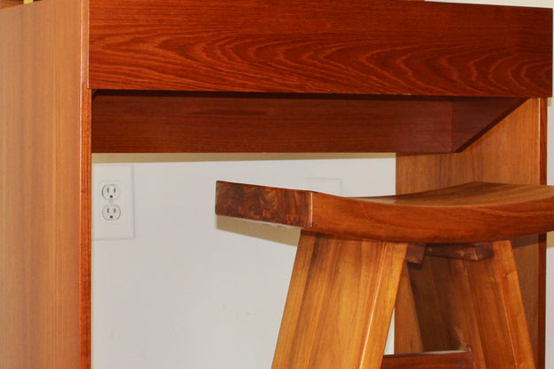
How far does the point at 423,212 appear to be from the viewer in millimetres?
1066

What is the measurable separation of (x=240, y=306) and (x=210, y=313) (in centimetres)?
5

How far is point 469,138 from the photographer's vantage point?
5.00 feet

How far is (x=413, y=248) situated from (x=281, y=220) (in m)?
0.25

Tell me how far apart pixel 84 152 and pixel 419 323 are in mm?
575

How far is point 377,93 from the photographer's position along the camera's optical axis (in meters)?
1.23

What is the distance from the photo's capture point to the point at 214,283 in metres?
1.63

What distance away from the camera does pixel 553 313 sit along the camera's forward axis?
1.68 meters

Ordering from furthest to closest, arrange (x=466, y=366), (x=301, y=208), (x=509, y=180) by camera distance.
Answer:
(x=509, y=180) → (x=466, y=366) → (x=301, y=208)

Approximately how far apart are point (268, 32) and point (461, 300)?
418 mm

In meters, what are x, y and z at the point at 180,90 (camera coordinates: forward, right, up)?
(1.14, -0.12, 0.11)

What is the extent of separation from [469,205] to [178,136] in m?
0.53

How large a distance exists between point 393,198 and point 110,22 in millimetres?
429

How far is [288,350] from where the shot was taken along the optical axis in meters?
1.20

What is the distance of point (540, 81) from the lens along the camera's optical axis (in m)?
1.37

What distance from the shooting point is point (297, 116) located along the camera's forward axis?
1.53 meters

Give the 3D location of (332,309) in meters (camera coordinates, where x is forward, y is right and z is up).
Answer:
(1.14, 0.06, -0.15)

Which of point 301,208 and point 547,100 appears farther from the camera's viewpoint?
point 547,100

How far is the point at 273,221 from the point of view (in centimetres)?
107

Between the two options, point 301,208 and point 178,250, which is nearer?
point 301,208

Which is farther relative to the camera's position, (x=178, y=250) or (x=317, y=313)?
(x=178, y=250)

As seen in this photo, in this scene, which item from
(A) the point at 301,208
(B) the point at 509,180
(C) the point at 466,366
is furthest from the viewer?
(B) the point at 509,180

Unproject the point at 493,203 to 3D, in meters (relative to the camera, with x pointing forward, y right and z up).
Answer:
(1.13, 0.25, -0.02)
